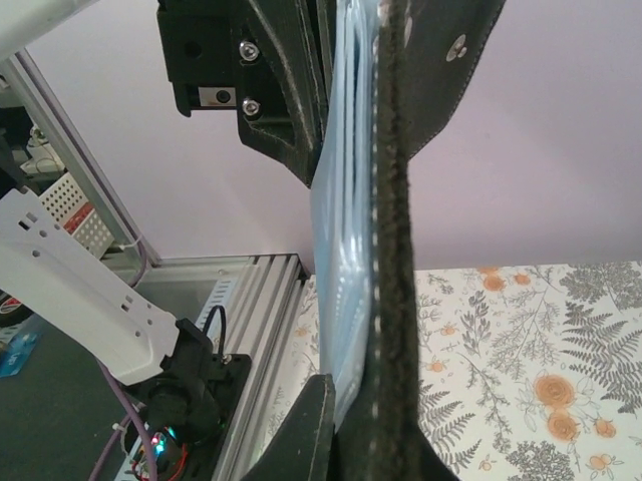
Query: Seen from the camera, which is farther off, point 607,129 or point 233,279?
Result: point 233,279
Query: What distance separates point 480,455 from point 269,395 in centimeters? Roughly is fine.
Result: 27 centimeters
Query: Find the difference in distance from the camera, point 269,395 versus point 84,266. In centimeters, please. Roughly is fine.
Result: 18 centimeters
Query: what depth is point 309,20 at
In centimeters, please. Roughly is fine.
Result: 12 centimeters
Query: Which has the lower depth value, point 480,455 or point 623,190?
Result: point 480,455
